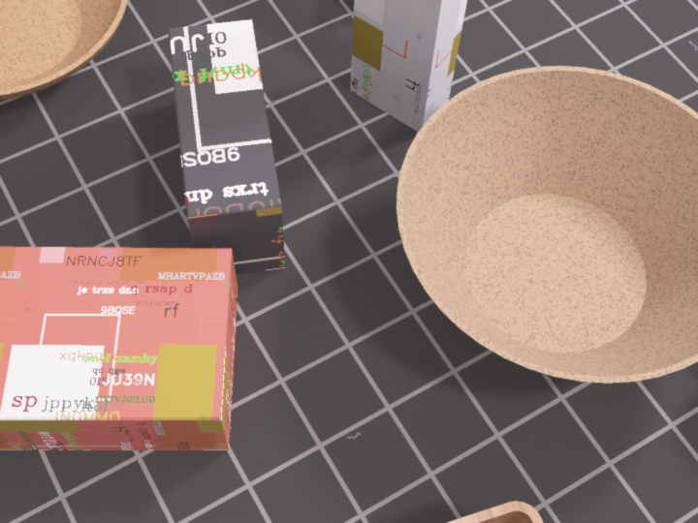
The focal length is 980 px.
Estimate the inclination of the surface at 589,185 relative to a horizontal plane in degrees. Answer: 54°.
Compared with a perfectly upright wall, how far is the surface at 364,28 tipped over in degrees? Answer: 0°.
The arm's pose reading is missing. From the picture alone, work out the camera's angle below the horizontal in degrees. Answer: 61°.
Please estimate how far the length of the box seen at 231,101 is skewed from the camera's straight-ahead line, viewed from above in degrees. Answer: 12°.
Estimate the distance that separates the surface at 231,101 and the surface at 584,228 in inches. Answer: 6.5 inches.
